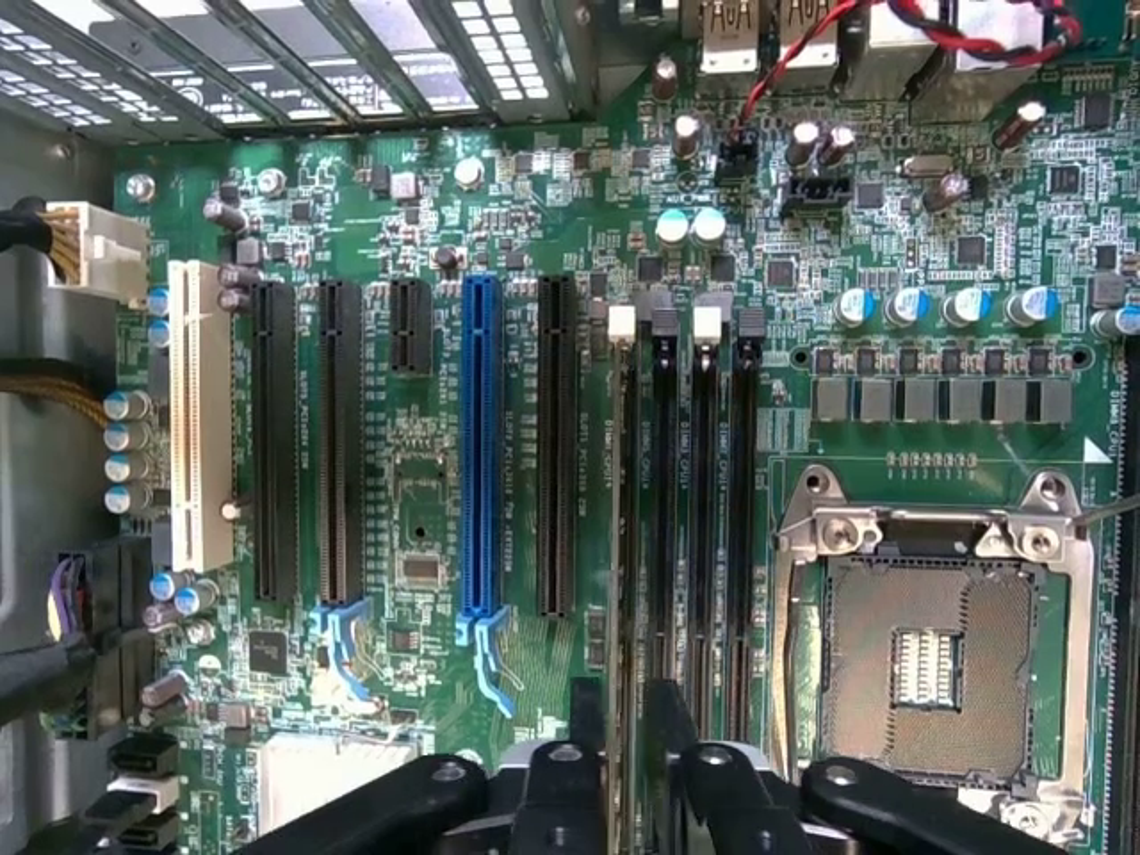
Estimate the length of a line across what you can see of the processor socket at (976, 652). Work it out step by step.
Physical size ≈ 7.7 cm
Edges: (773, 646), (1088, 656)
Size in the image = √((1088 - 773)² + (656 - 646)²) = 315 px
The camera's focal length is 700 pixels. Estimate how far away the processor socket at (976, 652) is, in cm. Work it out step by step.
Distance from the camera = focal length × physical size / size in the image = 700 × 7.7 / 315 = 17.1 cm
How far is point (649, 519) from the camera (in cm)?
18.8
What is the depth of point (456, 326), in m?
0.195
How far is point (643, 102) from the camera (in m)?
0.185
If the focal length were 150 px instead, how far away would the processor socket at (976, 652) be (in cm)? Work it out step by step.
Distance from the camera = focal length × physical size / size in the image = 150 × 7.7 / 315 = 3.7 cm
